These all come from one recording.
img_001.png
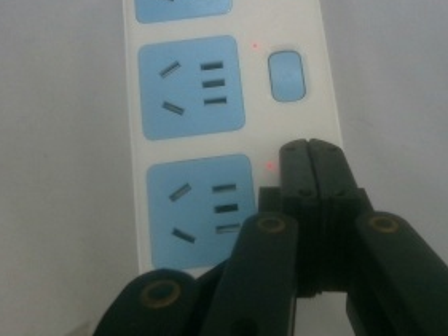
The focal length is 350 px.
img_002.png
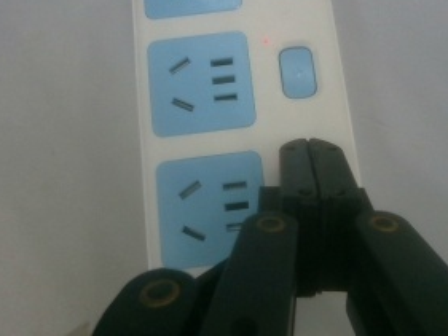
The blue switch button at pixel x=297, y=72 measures 0.4 inches across.
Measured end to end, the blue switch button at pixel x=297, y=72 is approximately 0.7 inches.
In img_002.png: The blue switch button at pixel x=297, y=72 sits 4.6 inches from the camera.
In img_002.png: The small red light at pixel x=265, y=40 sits 4.7 inches from the camera.
